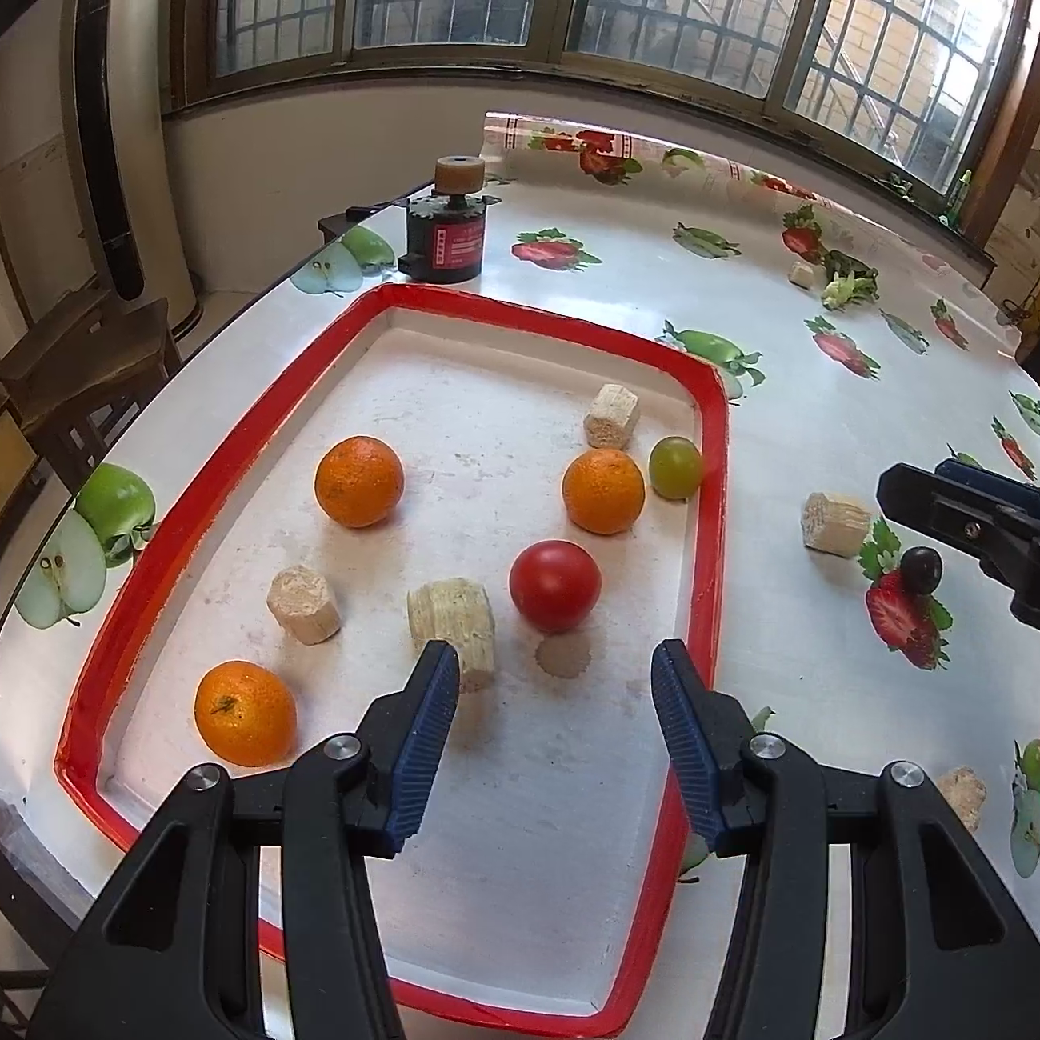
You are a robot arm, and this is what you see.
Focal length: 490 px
- Which way would a fan aimed from the green grape at pixel (675, 466) at the beige block at pixel (835, 522) push the air, right or left as seen by the camera? Answer in JSON.
- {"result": "right"}
- Imagine looking back at the camera from the far side of the scene. Would the green grape at pixel (675, 466) be on your left or right compared to the dark grape at pixel (921, 569)? Answer in JSON.
- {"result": "right"}
- Between the red-rimmed white tray at pixel (711, 513) and the image centre, which has the smaller pixel x-coordinate, the object or the centre? Answer in JSON.
- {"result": "the centre"}
- A person stands across from the camera looking straight at it. To that person, is the red tomato at pixel (555, 582) on the left or right side of the dark grape at pixel (921, 569)? Answer in JSON.
- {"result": "right"}
- If a vertical line swept across the image from right to left, which would it hit last: the red tomato at pixel (555, 582) or the beige block at pixel (835, 522)? Answer in JSON.
- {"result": "the red tomato"}
